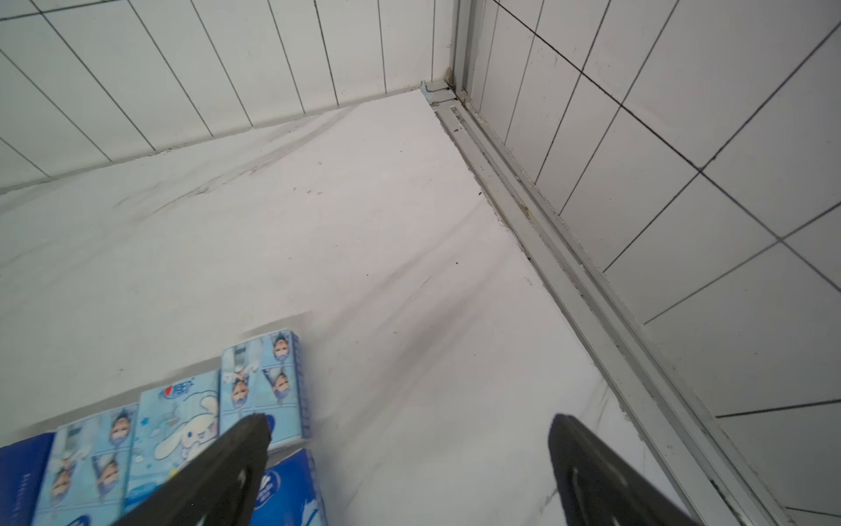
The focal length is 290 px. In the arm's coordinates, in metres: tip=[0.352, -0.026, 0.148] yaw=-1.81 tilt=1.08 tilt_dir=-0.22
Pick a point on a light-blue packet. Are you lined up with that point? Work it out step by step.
Light-blue packet: pixel (261, 387)
Where the gripper would land if lowered straight down: (415, 460)
Offset right in the picture ≈ -0.106 m
Offset up in the picture ≈ 0.037 m
Picture right, in the arm's axes = (cos(yaw), sin(yaw)) = (cos(-1.81), sin(-1.81)) = (-0.237, -0.972)
Picture up, in the arm's axes = (-sin(yaw), cos(yaw)) = (0.972, -0.237)
Move = offset right * picture right + offset up * picture up = -0.106 * (-0.237, -0.972) + 0.037 * (0.972, -0.237) = (0.061, 0.094) m
Target = tip + move = (0.352, -0.026) + (0.061, 0.094) = (0.413, 0.068) m
Distance to move = sqrt(0.061^2 + 0.094^2) = 0.112 m
Lined up (within 0.02 m)? 0.112 >= 0.02, so no
